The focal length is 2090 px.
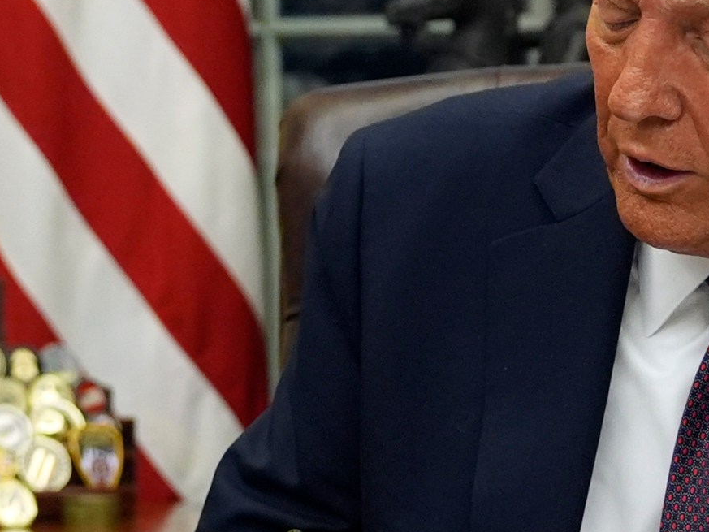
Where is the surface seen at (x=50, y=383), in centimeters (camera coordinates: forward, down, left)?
(295, 16, 42)

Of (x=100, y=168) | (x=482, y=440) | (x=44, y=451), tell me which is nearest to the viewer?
(x=482, y=440)

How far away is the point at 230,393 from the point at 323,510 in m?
1.60

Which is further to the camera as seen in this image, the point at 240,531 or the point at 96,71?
the point at 96,71

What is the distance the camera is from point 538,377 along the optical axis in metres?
1.69

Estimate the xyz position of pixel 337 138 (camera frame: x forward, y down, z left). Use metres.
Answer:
(2.34, -0.14, 0.02)

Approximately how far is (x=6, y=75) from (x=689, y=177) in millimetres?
1912

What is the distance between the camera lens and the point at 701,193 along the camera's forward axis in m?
1.64

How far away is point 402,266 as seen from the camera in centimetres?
180

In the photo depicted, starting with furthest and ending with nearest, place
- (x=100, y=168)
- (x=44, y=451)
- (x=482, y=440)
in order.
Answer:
(x=100, y=168) > (x=44, y=451) > (x=482, y=440)

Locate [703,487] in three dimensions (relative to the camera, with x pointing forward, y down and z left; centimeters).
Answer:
(162, 17, -27)

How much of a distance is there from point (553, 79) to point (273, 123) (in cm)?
144

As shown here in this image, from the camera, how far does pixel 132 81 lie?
3.38 m

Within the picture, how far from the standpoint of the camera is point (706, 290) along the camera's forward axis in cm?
174

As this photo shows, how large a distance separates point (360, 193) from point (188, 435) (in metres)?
1.54

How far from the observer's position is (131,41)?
337 centimetres

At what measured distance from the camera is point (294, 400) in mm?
1826

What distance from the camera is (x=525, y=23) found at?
11.5 feet

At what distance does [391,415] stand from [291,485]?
0.11 metres

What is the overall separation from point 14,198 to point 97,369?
30 centimetres

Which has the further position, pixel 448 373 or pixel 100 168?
pixel 100 168

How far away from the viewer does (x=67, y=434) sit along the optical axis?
114 inches

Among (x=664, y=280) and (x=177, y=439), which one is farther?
(x=177, y=439)
